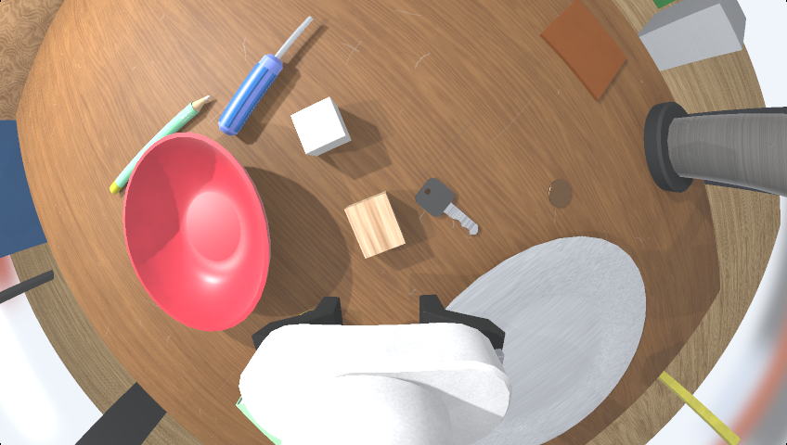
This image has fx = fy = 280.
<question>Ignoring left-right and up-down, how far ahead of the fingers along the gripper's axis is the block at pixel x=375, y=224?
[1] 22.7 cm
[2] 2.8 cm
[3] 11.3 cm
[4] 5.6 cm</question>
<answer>[2] 2.8 cm</answer>
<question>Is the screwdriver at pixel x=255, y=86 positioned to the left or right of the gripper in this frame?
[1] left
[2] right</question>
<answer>[1] left</answer>
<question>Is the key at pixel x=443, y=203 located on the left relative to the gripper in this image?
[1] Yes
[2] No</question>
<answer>[2] No</answer>
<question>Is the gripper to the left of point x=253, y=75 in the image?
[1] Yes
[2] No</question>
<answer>[2] No</answer>
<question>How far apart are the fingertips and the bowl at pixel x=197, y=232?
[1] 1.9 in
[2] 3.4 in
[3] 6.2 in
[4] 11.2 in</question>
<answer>[3] 6.2 in</answer>
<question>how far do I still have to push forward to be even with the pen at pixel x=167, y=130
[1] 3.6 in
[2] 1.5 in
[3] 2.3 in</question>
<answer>[2] 1.5 in</answer>
